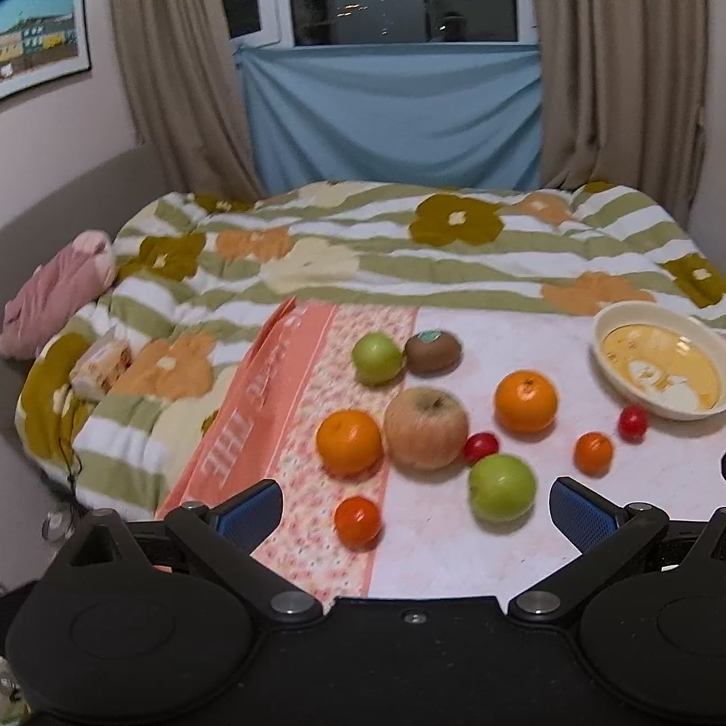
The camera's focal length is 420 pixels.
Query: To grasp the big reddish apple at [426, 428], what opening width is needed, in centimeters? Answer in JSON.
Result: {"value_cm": 7}
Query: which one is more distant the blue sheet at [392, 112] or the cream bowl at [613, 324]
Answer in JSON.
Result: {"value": "blue sheet"}
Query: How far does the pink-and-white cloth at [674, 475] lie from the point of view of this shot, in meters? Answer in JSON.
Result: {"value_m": 0.34}
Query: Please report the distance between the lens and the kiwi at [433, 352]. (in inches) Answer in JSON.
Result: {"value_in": 17}
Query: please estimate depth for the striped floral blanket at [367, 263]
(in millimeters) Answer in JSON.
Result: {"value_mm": 951}
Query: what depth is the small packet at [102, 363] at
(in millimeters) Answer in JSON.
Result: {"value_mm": 662}
